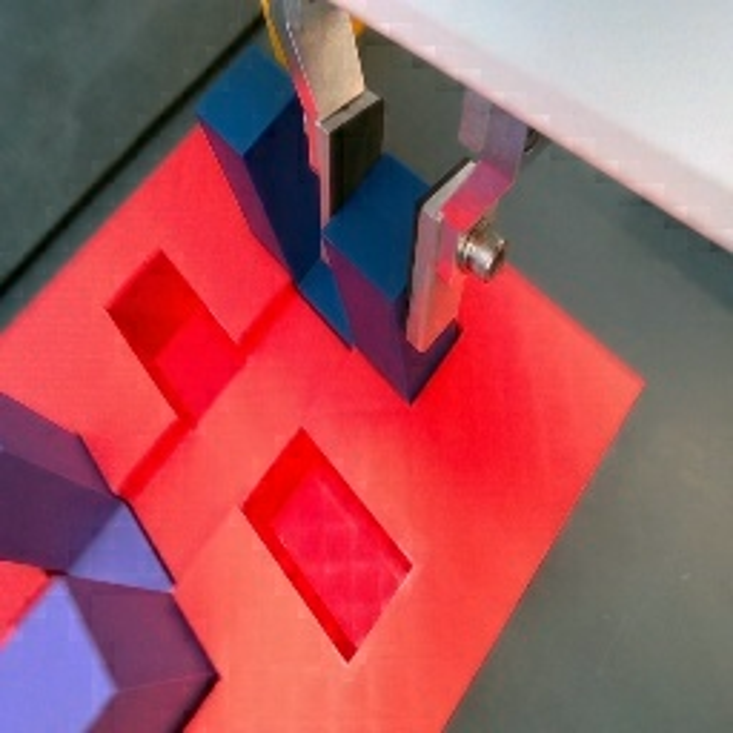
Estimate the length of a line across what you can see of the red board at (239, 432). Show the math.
Real size ≈ 23.8 cm
Opposite edges: (33, 310), (518, 598)
Size in pixels = sqrt((518 - 33)^2 + (598 - 310)^2) = 564 px
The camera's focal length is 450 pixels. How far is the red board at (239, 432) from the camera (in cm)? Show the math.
Depth = focal length * real size / size in pixels = 450 * 23.8 / 564 = 19.0 cm
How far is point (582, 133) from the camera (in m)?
0.064
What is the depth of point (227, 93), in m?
0.167
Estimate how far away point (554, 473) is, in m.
0.165
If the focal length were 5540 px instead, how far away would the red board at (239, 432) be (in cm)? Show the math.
Depth = focal length * real size / size in pixels = 5540 * 23.8 / 564 = 233.8 cm
